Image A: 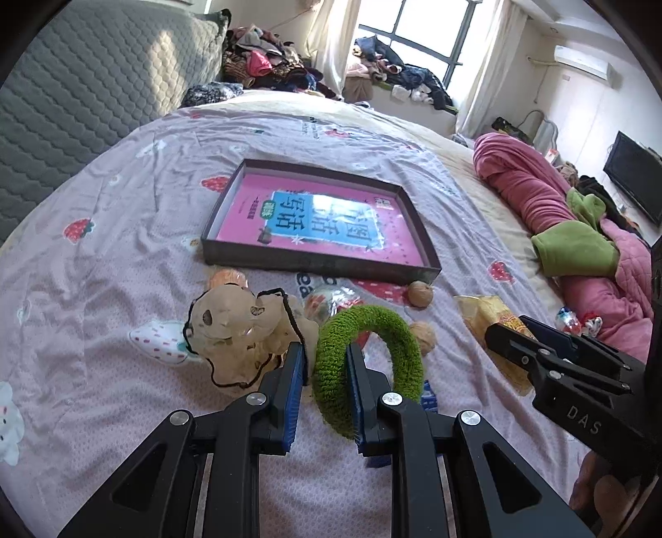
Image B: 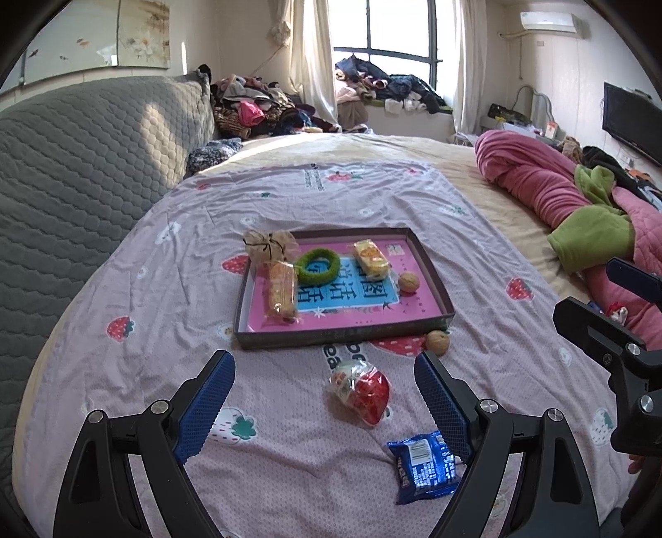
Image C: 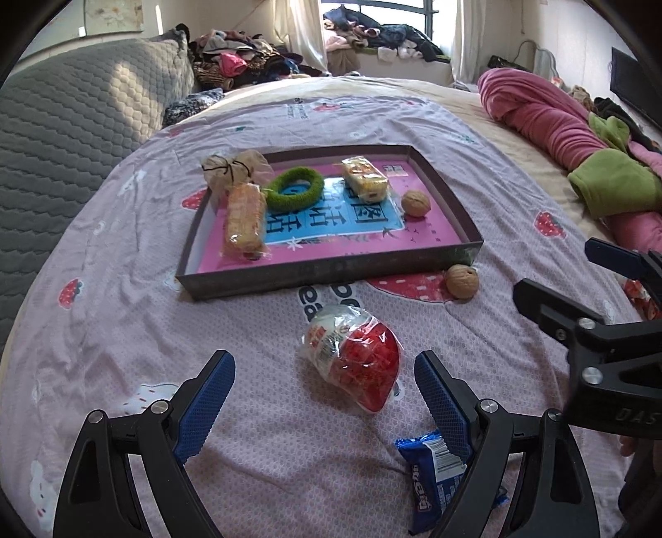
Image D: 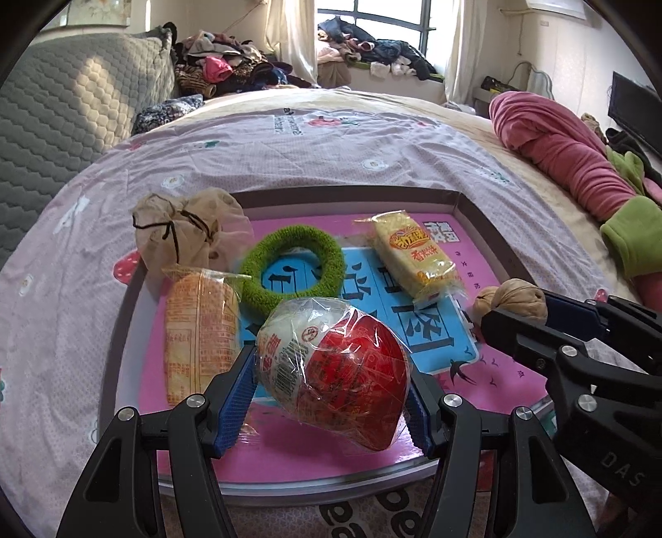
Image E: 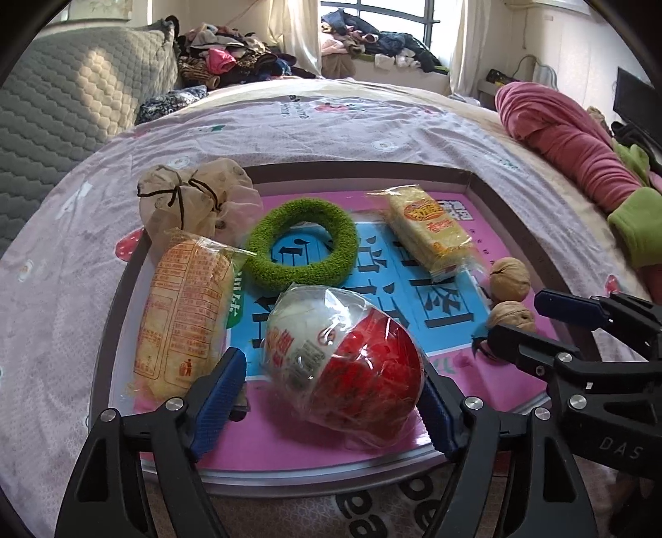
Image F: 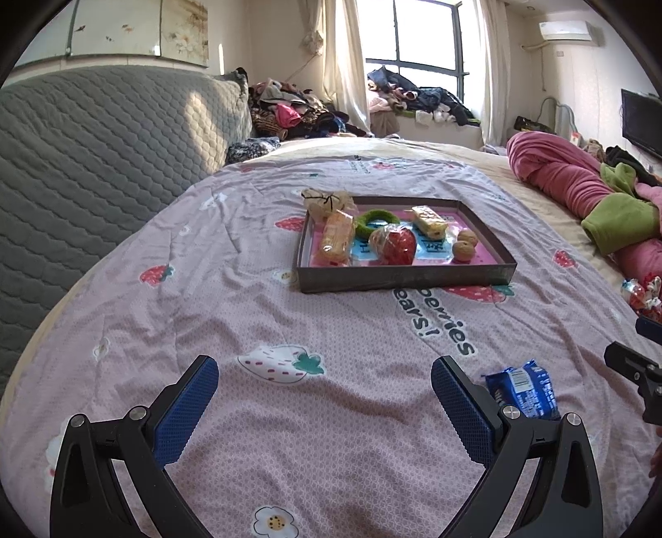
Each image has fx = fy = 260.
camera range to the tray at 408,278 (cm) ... 29.9
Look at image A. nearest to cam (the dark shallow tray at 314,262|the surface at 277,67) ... dark shallow tray at 314,262
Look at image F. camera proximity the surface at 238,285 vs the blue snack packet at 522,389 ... blue snack packet at 522,389
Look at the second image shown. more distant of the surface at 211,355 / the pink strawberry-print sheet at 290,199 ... pink strawberry-print sheet at 290,199
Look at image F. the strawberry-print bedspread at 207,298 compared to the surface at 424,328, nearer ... surface at 424,328
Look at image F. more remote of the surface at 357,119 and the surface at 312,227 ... surface at 357,119
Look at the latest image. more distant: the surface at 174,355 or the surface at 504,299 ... surface at 504,299
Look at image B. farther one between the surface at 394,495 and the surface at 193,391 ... surface at 394,495
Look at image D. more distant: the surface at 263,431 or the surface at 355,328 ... surface at 263,431
